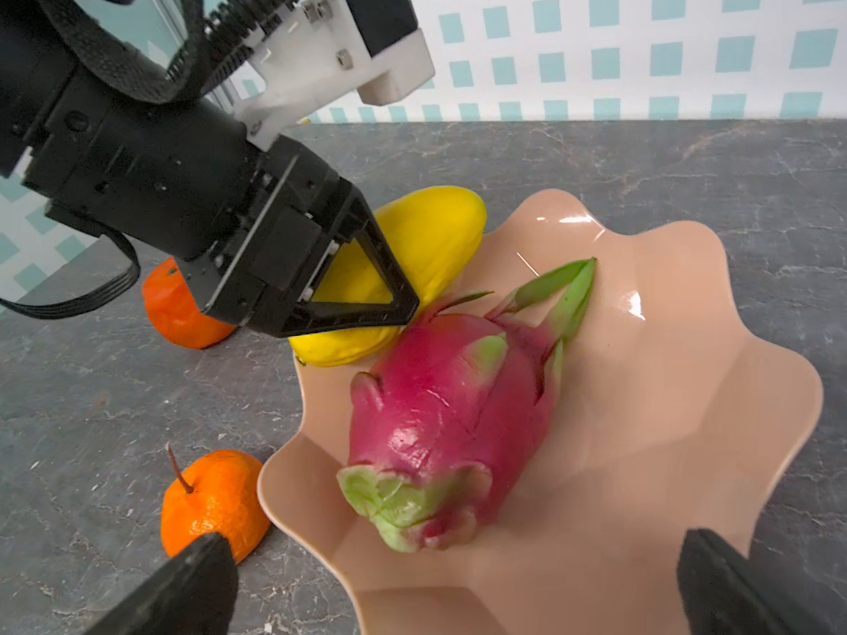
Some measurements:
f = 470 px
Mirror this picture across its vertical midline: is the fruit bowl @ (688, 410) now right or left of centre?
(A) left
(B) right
(A) left
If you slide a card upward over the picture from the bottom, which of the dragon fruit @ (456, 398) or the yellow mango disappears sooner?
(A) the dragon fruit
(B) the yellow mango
(A) the dragon fruit
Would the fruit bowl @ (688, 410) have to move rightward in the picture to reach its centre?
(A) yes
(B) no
(B) no
